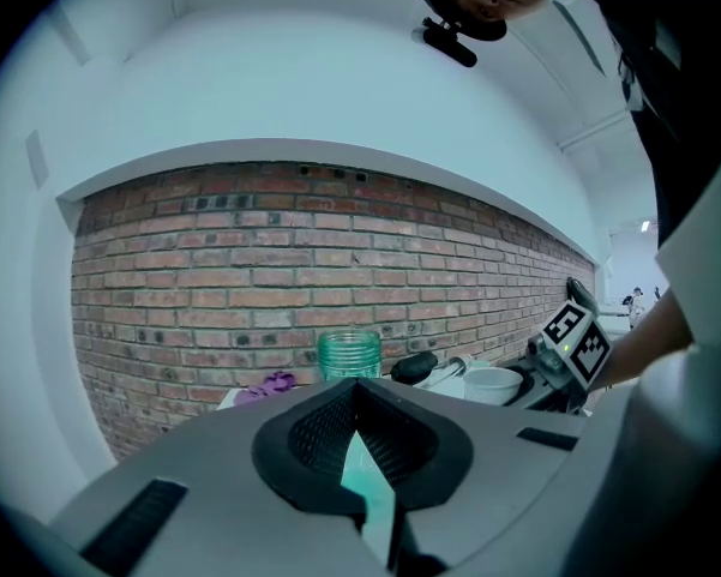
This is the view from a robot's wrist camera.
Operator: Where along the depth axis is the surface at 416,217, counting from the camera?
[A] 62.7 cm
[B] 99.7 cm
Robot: A
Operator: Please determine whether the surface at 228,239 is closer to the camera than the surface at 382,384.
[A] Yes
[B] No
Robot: B
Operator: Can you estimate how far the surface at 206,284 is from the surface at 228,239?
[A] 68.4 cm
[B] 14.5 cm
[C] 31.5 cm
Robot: B
